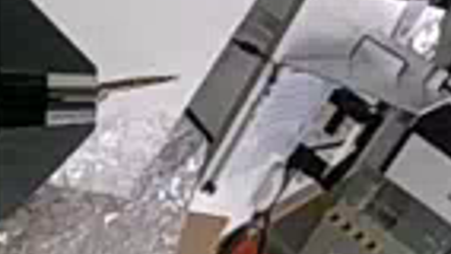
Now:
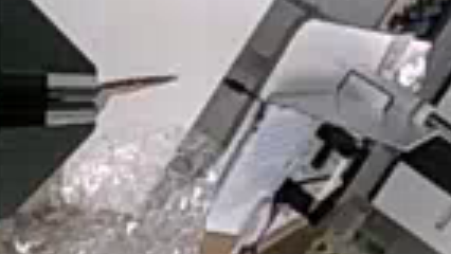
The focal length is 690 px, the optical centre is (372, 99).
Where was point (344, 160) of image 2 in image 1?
[358, 125]
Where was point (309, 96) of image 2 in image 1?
[322, 60]
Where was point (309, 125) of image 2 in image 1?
[322, 89]
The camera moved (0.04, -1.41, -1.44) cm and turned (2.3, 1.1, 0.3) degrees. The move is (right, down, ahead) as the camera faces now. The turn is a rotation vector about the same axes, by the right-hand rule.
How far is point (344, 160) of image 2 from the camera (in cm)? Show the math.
Match in image 1: (358, 125)
Lens distortion: small
With the camera's turn undone = (358, 125) rotated by (-2.3, -1.1, -0.3) degrees = (345, 153)
Disparity in y = 153 - 160 = -7 px, too small to triangulate
Estimated depth ≈ 146.0 cm
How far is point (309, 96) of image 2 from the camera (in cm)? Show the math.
Match in image 1: (322, 60)
Lens distortion: small
With the camera's turn undone = (322, 60) rotated by (-2.3, -1.1, -0.3) degrees = (309, 88)
Disparity in y = 88 - 96 = -8 px, too small to triangulate
Estimated depth ≈ 125.3 cm
